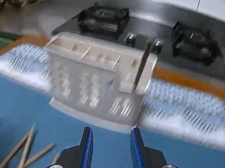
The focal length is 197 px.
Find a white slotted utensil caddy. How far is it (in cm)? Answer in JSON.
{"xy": [100, 78], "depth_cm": 32.8}
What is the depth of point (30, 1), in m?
1.071
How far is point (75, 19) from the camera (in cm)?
90.8
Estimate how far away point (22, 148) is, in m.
0.321
